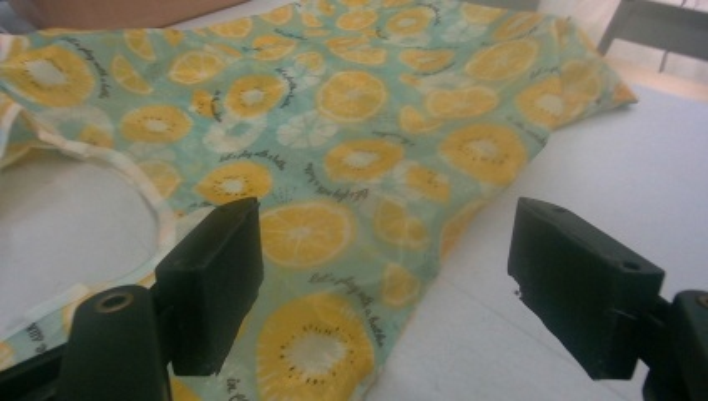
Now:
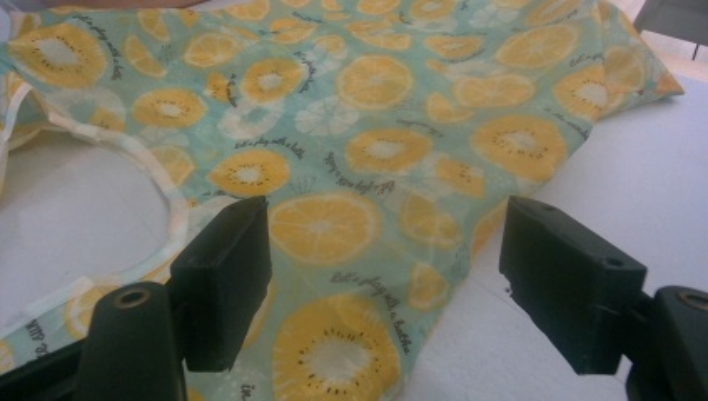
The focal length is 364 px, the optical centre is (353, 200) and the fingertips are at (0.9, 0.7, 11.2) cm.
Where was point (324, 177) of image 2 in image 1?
[304, 187]
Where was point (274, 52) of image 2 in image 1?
[256, 69]
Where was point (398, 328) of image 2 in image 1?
[372, 323]
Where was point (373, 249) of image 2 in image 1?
[348, 252]
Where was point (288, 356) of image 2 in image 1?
[270, 351]
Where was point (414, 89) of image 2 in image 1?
[388, 102]
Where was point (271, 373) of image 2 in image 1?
[255, 367]
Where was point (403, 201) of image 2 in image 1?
[376, 207]
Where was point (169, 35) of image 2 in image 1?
[155, 54]
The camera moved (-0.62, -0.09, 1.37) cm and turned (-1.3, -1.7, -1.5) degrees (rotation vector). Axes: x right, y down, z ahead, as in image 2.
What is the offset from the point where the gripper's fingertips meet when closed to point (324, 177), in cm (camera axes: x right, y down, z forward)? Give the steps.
Match in image 1: (304, 187)
Lens distortion: small
Corrected for the turn = (304, 187) rotated by (1.3, 1.7, 1.5) degrees = (315, 178)
Disparity in x = 315 - 324 = -9 px, too small to triangulate
Estimated depth ≈ 19.5 cm
Right of the camera = (x - centre x) · depth / focal length = (324 - 353) · 19.5 / 364 = -1.6 cm
Down from the camera = (y - centre y) · depth / focal length = (177 - 200) · 19.5 / 364 = -1.2 cm
Offset = (right, down, depth) - fingertips = (-1.6, -1.2, 19.5) - (0.9, 0.7, 11.2) = (-2.5, -1.9, 8.3) cm
Between the fingers? no
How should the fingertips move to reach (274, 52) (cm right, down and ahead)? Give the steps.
Match in image 1: (256, 69)
Lens distortion: small
Corrected for the turn = (256, 69) rotated by (1.3, 1.7, 1.5) degrees = (270, 58)
Disparity in y = 58 - 52 = 6 px, too small to triangulate
Estimated depth ≈ 28.2 cm
Right of the camera = (x - centre x) · depth / focal length = (274 - 353) · 28.2 / 364 = -6.1 cm
Down from the camera = (y - centre y) · depth / focal length = (52 - 200) · 28.2 / 364 = -11.5 cm
Offset = (right, down, depth) - fingertips = (-6.1, -11.5, 28.2) - (0.9, 0.7, 11.2) = (-7.0, -12.2, 17.0) cm
Between the fingers? no
